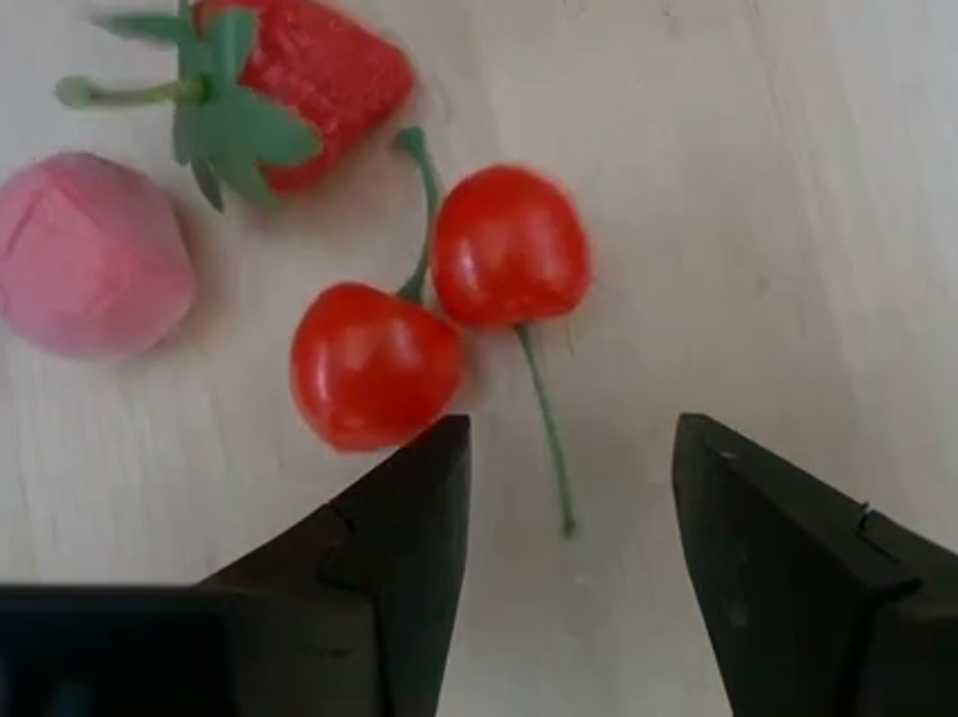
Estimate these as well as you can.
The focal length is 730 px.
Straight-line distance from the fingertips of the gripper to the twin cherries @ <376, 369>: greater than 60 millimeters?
No.
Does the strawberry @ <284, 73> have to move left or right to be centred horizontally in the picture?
Right.
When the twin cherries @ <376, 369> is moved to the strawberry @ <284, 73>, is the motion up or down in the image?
Up.
